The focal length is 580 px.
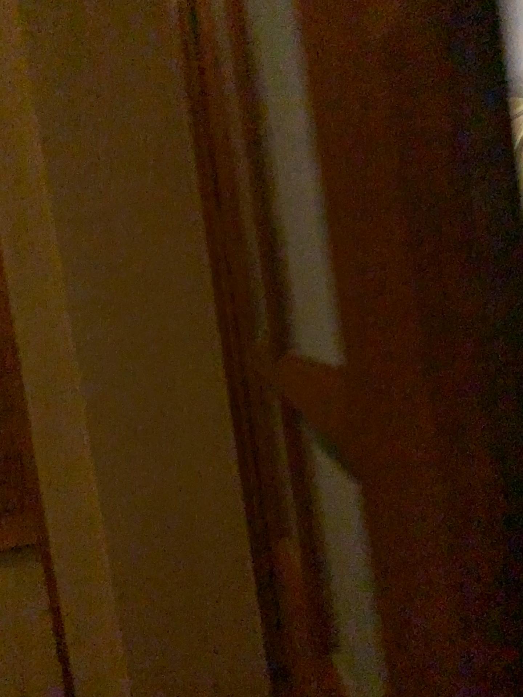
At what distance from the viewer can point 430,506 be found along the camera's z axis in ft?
0.74

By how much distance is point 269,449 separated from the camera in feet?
3.65

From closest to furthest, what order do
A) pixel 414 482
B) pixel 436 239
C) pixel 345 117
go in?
pixel 345 117
pixel 414 482
pixel 436 239

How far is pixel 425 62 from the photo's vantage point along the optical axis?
24 centimetres

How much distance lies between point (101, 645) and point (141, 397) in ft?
2.27

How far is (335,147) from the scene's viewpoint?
0.21 m

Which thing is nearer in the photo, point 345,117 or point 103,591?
point 345,117

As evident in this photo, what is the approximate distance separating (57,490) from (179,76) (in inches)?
41.6

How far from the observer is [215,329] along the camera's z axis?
1331mm

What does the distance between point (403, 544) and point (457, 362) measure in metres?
0.09

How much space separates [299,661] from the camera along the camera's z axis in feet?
4.09

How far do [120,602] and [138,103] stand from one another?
1171 millimetres

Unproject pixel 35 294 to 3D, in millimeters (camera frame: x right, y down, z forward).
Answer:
(-568, -118, 1470)

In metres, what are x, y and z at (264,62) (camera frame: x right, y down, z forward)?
(0.01, -0.36, 0.76)

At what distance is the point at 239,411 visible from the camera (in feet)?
3.81

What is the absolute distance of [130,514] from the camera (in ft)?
4.51

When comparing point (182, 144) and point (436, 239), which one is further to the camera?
point (182, 144)

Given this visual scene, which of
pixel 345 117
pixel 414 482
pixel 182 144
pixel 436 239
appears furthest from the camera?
pixel 182 144

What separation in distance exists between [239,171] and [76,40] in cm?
70

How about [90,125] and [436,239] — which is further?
[90,125]

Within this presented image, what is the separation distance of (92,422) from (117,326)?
0.24m

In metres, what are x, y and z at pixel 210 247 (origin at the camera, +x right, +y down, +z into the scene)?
(-0.10, -0.18, 1.11)

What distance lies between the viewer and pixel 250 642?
4.64ft
